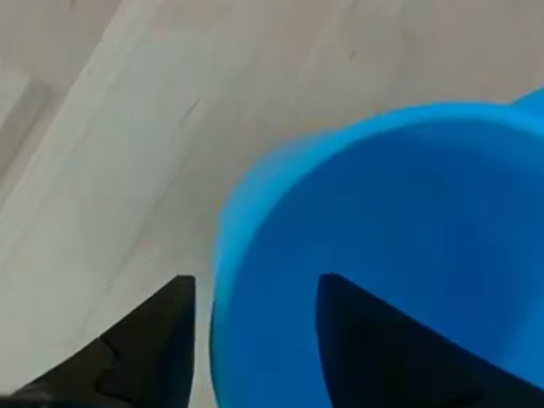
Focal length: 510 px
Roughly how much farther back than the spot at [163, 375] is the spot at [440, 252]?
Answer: Roughly 8.5 cm farther from the camera.
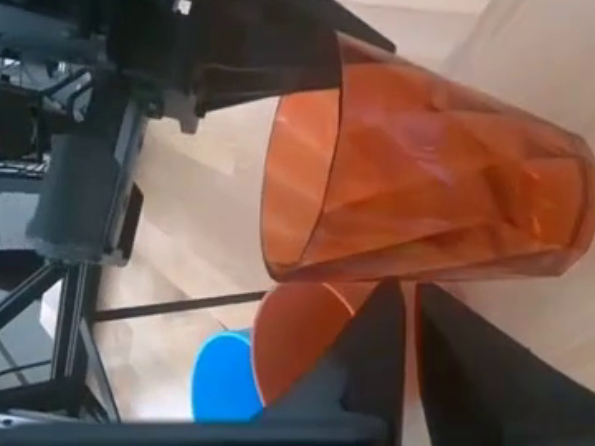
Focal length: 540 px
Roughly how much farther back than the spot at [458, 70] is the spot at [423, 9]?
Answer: Roughly 6.9 cm farther from the camera.
